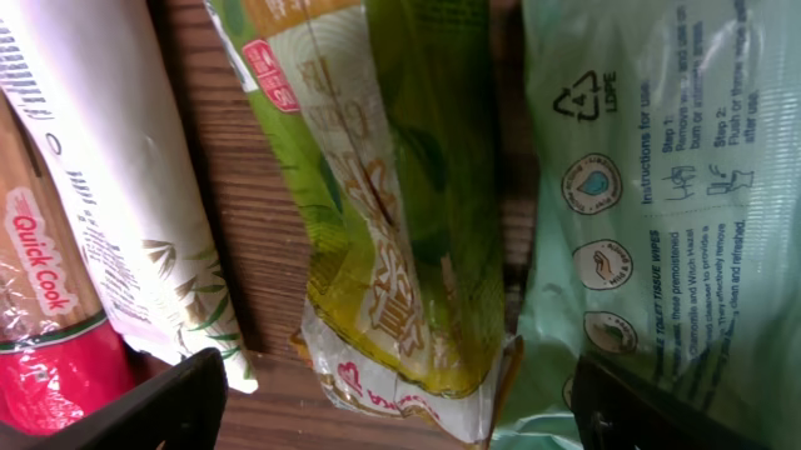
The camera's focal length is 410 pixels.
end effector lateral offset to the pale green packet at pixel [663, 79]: 48 millimeters to the right
